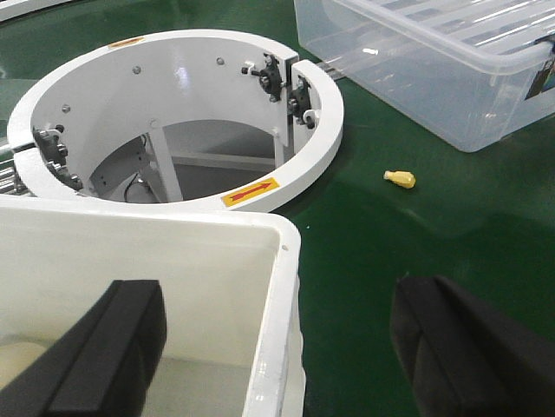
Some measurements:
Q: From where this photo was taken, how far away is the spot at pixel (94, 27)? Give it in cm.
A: 120.2 cm
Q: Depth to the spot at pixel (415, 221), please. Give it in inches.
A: 23.6 in
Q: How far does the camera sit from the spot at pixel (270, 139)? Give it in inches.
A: 43.1 in
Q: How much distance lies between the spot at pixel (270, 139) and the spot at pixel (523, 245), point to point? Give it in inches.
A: 26.3 in
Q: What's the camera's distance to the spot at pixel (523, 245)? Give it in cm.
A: 55.6 cm
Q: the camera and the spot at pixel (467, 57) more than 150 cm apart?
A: no
